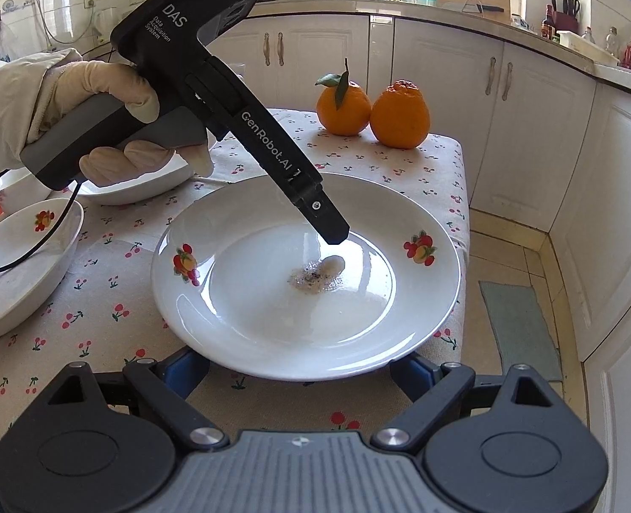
**How far is it from the spot at pixel (x=369, y=447) over to the spot at pixel (x=364, y=194) (cm)? Just the number.**
20.5

**what depth is the spot at pixel (x=87, y=70) at
Measure in cm. Just the number.**
11.1

**What's the distance to the spot at pixel (x=250, y=109) from the camera position (cm)? Just the number.**
13.3

**What depth does the camera see the spot at pixel (x=498, y=356) at (cm)? Just the number.**
76.4

**the depth at the spot at pixel (x=364, y=194) (cm)? Just the number.**
23.7

**Range to the spot at pixel (x=378, y=225) (cm)? Just the number.**
22.8

